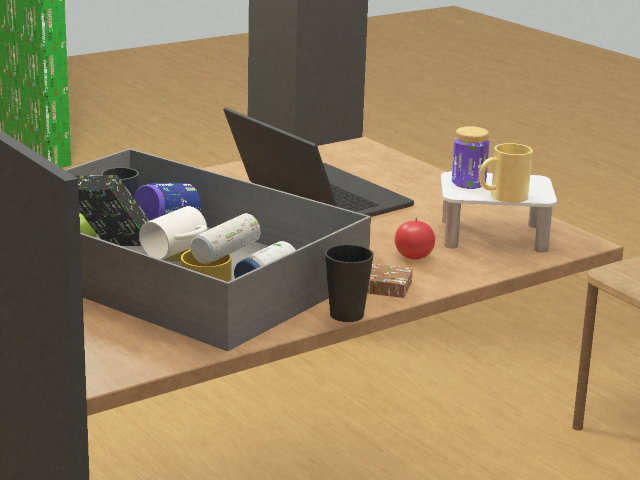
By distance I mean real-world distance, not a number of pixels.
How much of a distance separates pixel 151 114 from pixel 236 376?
2.663 metres

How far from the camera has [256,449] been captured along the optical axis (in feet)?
11.825

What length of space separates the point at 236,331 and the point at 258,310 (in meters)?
0.059

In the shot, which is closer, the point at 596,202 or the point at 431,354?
the point at 431,354

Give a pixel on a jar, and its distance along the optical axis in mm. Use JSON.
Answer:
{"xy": [166, 198], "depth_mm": 2608}

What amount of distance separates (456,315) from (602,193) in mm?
1402

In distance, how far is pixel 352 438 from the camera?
12.047 ft

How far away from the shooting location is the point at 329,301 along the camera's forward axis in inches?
93.17

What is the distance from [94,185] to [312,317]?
18.24 inches

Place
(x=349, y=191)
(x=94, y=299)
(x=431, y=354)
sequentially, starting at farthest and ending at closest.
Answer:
(x=431, y=354) > (x=349, y=191) > (x=94, y=299)

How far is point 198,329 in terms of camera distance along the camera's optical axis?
2.267 m

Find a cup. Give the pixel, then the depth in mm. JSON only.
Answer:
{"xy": [348, 280], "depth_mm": 2320}

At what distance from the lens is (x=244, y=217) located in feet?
7.985

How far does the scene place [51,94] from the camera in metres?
5.526

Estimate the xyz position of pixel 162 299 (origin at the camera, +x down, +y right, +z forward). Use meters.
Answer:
(0.099, -0.262, 2.299)

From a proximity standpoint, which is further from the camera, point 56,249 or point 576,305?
point 576,305

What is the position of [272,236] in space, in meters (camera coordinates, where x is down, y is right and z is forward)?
(-0.007, -0.091, 2.649)

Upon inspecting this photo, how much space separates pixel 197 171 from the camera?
2.721m

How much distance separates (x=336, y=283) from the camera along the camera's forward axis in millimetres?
2330
